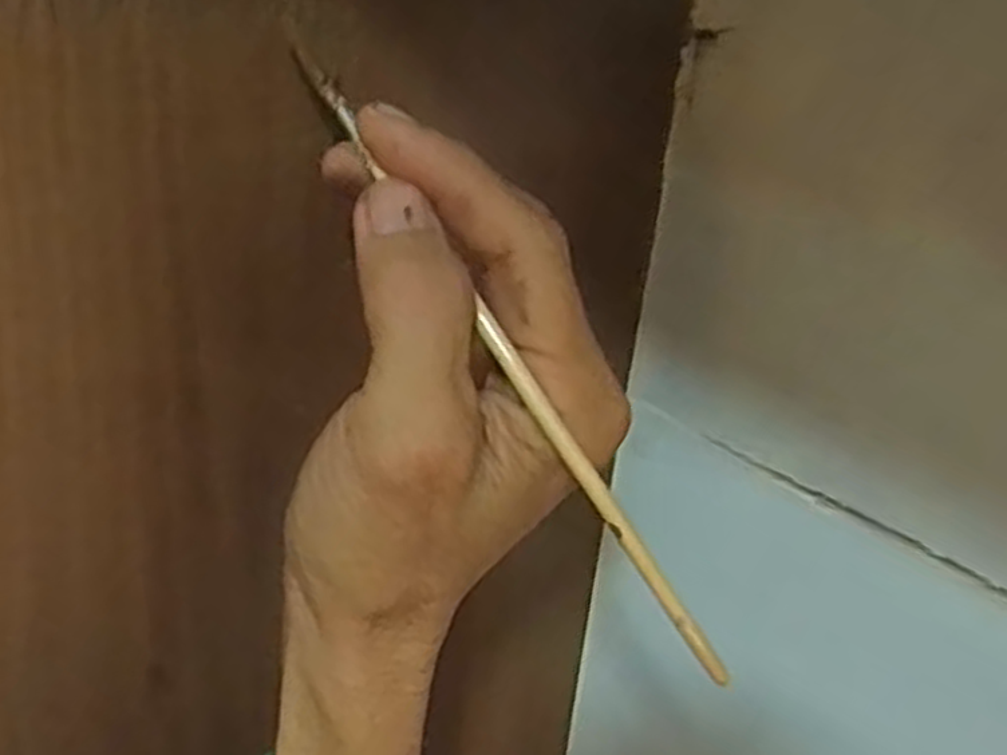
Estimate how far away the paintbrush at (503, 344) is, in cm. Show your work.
Opposite edges: (297, 44), (726, 684)
True size parallel to the image plane ≈ 17.5 cm
Apparent size = sqrt((726 - 297)^2 + (684 - 44)^2) = 770 px
Focal length ≈ 970 px
Distance from the camera = focal length * true size / apparent size = 970 * 17.5 / 770 = 22.0 cm
